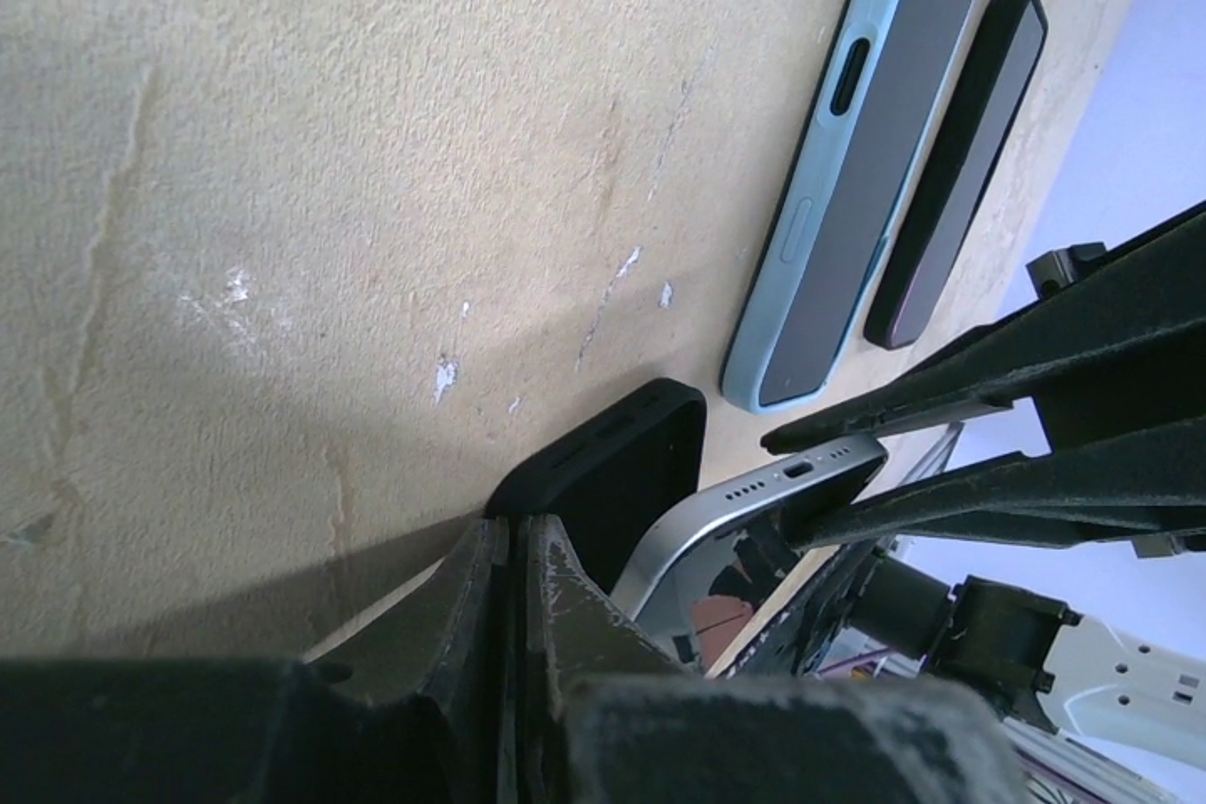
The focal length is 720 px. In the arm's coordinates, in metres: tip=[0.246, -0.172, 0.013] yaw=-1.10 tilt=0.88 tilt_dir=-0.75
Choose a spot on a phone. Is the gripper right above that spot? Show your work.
Phone: pixel (898, 34)
Where the gripper would land: (519, 530)
Gap right in the picture: about 0.141 m
Gap up in the picture: about 0.084 m
Picture right, in the arm's axes = (cos(yaw), sin(yaw)) = (cos(-1.10), sin(-1.10)) = (0.454, -0.891)
Picture up, in the arm's axes = (-sin(yaw), cos(yaw)) = (0.891, 0.454)
Move = gap right * picture right + gap up * picture up = 0.141 * (0.454, -0.891) + 0.084 * (0.891, 0.454) = (0.139, -0.087) m
New position = tip + move = (0.246, -0.172) + (0.139, -0.087) = (0.385, -0.259) m
Distance to move = sqrt(0.139^2 + (-0.087)^2) = 0.164 m
Lined up (within 0.02 m)? 0.164 >= 0.02, so no
